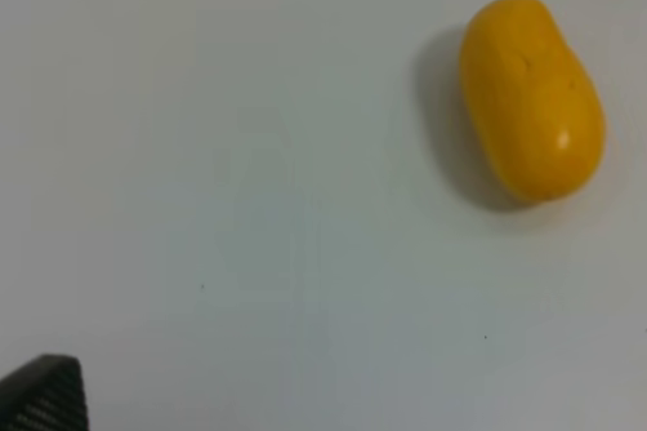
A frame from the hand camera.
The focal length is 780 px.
* **the mango near (536, 114) depth from viewpoint:** 357 millimeters
* **side shift to align with the mango near (536, 114):** right 75 millimeters
